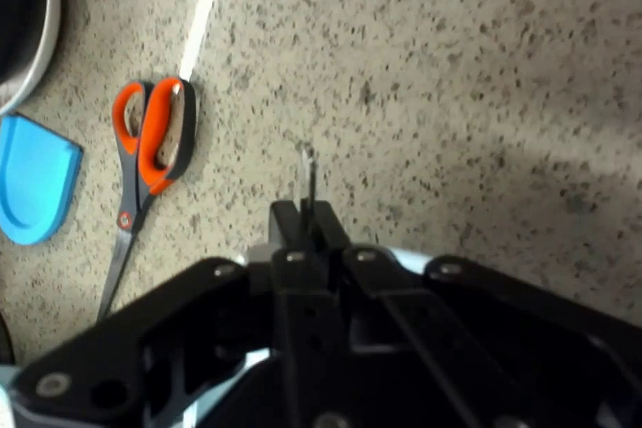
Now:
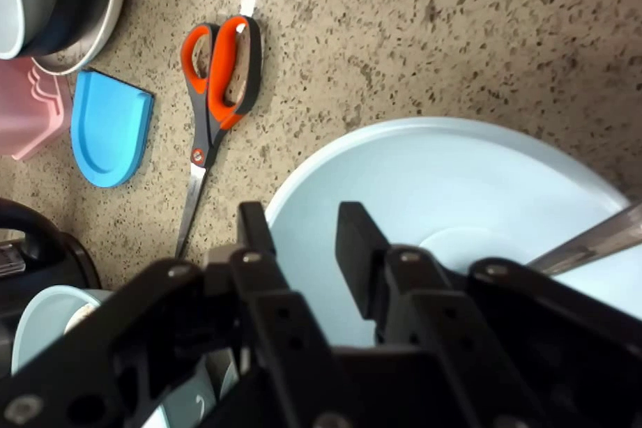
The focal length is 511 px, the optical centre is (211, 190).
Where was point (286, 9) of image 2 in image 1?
[222, 74]
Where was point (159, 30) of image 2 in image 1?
[91, 80]
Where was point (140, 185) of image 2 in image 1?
[62, 245]
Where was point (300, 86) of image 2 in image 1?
[233, 155]
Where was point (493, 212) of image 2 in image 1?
hidden
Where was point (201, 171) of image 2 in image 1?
[128, 236]
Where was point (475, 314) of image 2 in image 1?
on the gripper
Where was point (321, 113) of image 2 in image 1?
[253, 186]
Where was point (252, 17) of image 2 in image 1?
[188, 79]
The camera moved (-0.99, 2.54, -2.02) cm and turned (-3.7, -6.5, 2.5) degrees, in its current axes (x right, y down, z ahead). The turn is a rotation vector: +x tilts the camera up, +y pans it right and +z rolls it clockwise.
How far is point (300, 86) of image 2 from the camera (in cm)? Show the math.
In image 1: (233, 155)
Lens distortion: small
Corrected for the turn = (233, 155) rotated by (3.7, 6.5, -2.5) degrees = (290, 119)
Disparity in y = 119 - 86 = 33 px
Pixels from centre = 119 - 190 = -71 px
Depth = (focal length × move down - pixels from centre × move ahead) / disparity = (511 × 2.54 - (-71) × (-2.02)) / 33 = (1297.94 - 143.42) / 33 = 1154.52 / 33 = 35.0 cm
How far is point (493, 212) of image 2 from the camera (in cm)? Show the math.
In image 1: hidden, so can't triangulate
Depth ≈ 25.9 cm
